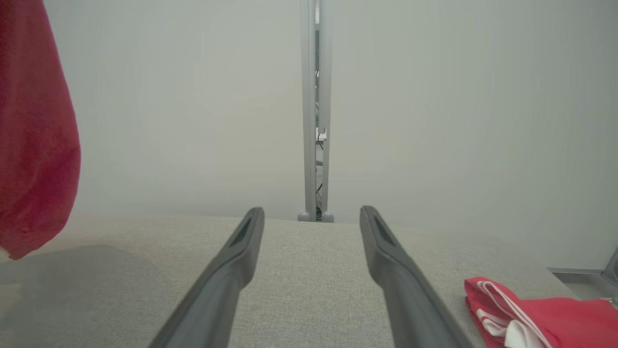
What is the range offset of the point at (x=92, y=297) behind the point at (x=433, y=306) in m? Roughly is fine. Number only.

0.20

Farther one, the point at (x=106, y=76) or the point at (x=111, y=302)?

point at (x=106, y=76)

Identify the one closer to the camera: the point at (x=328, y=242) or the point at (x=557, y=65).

point at (x=328, y=242)

